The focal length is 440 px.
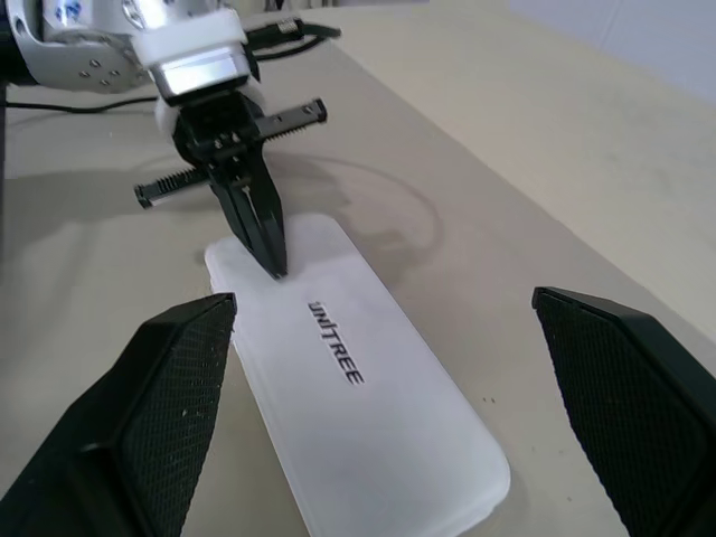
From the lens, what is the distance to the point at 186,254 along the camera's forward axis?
30.3cm

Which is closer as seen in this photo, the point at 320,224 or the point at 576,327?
the point at 576,327

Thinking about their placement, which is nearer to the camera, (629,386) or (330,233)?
(629,386)

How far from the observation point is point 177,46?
19.1 cm

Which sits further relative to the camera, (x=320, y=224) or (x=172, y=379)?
(x=320, y=224)

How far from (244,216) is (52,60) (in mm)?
153

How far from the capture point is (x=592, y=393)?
0.256 feet

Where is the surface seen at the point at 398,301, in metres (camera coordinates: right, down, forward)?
(0.029, 0.021, 0.274)

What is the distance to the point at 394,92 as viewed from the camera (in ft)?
1.65

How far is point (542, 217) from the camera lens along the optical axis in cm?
36.3

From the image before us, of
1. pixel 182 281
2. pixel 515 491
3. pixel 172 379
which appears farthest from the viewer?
pixel 182 281

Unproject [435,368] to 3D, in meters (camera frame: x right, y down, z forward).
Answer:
(0.045, 0.054, 0.235)

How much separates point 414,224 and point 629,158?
0.910 feet

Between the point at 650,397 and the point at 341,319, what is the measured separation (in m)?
0.20

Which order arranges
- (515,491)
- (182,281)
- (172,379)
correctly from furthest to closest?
(182,281) > (515,491) > (172,379)

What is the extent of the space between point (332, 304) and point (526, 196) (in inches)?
8.70

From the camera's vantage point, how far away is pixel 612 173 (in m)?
0.43

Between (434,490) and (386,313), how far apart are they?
9.7 cm

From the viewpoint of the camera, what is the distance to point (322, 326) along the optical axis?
0.25m

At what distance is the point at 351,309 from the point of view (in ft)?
0.85

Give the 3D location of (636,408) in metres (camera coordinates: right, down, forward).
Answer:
(0.044, 0.022, 0.067)

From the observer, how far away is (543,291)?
9.8cm

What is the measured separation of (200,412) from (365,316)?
18.0 cm
